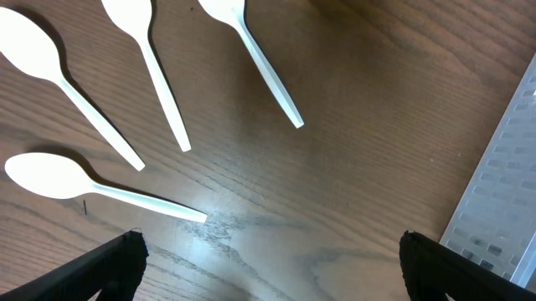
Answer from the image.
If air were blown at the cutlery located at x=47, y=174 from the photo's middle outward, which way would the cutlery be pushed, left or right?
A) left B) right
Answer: A
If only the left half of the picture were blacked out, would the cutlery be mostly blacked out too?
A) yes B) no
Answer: A
